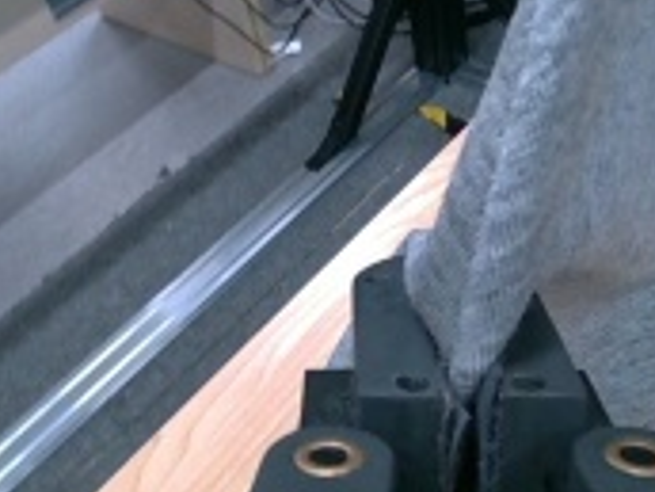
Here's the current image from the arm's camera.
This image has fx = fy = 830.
Question: From the camera's viewpoint, is the point at x=180, y=173 closer in than the point at x=527, y=440?
1) Yes
2) No
Answer: 2

Question: Where along the depth axis is the point at x=97, y=364, counting from the camera?
1) 2.28 metres
2) 1.29 metres
Answer: 2

Question: Which is further off, the point at x=424, y=17 or the point at x=146, y=410?
1) the point at x=146, y=410
2) the point at x=424, y=17
Answer: 2

Question: what depth is the point at x=222, y=249 at
1) 1.42 metres
2) 0.73 metres
Answer: 1

Question: From the camera, how far is the point at x=51, y=238?
1) 0.42 metres
2) 0.99 metres
3) 1.52 metres
4) 0.64 metres
Answer: 3

